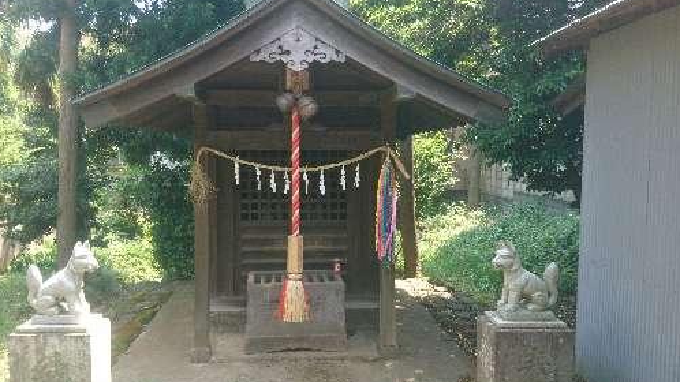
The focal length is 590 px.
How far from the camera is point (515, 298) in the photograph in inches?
217

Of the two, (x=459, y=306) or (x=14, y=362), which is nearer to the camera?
(x=14, y=362)

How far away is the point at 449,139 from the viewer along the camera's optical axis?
18829mm

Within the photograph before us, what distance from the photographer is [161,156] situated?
41.8 ft

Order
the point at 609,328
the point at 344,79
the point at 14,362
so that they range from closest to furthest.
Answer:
the point at 14,362 → the point at 609,328 → the point at 344,79

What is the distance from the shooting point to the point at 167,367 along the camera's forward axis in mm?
7099

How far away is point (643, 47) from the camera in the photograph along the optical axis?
6.00m

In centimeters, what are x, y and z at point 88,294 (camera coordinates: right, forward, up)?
(-500, 1136, -205)

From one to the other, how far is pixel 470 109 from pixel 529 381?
300cm

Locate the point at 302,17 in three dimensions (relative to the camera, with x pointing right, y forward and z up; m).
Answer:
(-0.41, 6.30, 1.88)

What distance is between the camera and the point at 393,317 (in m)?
7.62

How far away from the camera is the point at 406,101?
24.5 ft

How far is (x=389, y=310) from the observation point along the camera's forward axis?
7579 mm

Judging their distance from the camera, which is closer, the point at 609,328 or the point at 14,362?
the point at 14,362

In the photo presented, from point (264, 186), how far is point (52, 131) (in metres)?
5.68

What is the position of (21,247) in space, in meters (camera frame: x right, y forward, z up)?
(-8.49, 15.15, -1.51)

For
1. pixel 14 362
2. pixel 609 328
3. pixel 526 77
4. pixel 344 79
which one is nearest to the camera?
pixel 14 362

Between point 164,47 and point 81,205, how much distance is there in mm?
3558

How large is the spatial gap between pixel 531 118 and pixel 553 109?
382 millimetres

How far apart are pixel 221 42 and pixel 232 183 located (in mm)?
3107

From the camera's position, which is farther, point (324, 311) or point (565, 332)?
point (324, 311)

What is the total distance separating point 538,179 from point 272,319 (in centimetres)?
571

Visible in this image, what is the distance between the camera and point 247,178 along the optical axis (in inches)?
361
